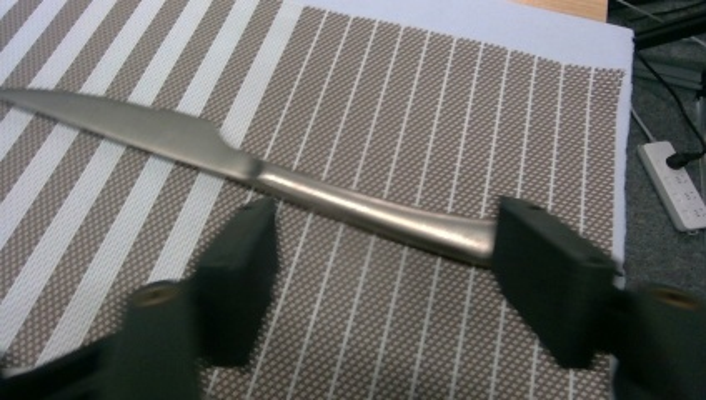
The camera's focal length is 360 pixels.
How distant is the spot at pixel (x=676, y=104) from the spot at pixel (x=641, y=199) (mm)? Reply in plain English.

292 mm or so.

Let me know whether the spot at pixel (x=310, y=214) is farther from the camera than 300 mm.

No.

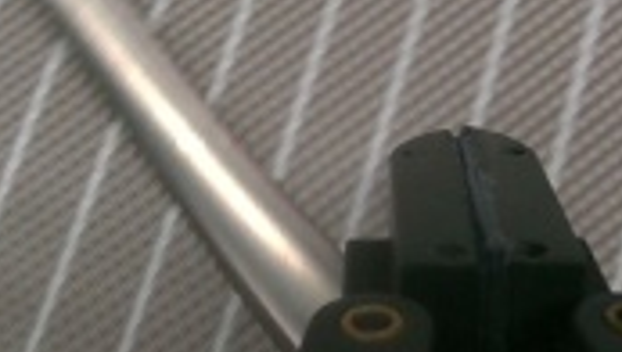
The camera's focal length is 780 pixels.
How distant is the spot at pixel (x=293, y=177) from the spot at pixel (x=5, y=343) (mm)? Reply in plain English.

47 mm or so.

Let me know whether the spot at pixel (x=293, y=177) is farther from the camera than 50 mm.

Yes.

